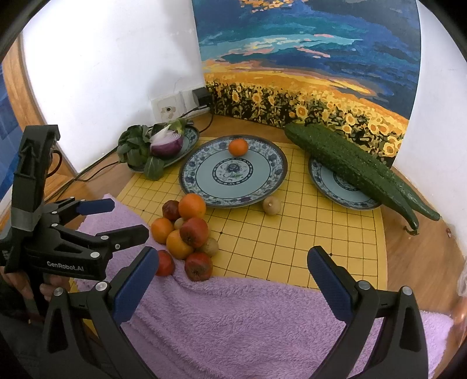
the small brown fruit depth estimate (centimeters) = 22.5
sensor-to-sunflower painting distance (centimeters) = 26.1
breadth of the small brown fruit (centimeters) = 2.5
